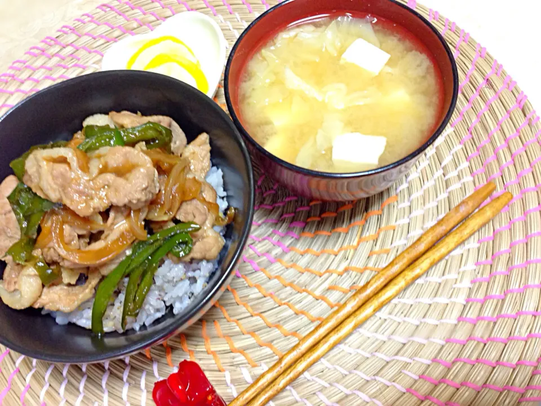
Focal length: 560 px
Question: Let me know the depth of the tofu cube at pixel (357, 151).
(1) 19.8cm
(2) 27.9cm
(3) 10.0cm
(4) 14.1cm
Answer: 2

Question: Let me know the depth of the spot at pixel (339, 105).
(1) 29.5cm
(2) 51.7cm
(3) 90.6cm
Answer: 1

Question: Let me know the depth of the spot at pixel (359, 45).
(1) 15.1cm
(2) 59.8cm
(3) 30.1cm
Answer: 3

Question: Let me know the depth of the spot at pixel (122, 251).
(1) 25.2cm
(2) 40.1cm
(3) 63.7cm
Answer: 1

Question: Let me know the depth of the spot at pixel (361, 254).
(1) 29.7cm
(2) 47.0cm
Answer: 1

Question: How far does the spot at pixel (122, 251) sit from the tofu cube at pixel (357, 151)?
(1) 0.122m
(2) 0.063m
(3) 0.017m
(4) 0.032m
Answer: 1

